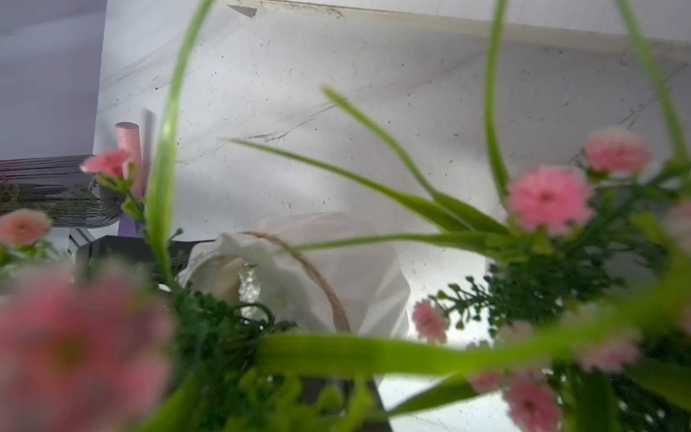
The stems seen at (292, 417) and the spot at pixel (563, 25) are 6 inches apart.
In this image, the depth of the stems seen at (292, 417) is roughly 3 inches.
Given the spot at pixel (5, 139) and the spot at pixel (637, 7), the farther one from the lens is the spot at pixel (5, 139).
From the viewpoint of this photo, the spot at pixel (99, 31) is 17 inches away.
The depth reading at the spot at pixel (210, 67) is 12 inches.
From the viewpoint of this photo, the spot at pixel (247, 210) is 12 inches away.
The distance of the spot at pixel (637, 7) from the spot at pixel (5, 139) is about 27 inches.
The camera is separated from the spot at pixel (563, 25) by 5 inches.
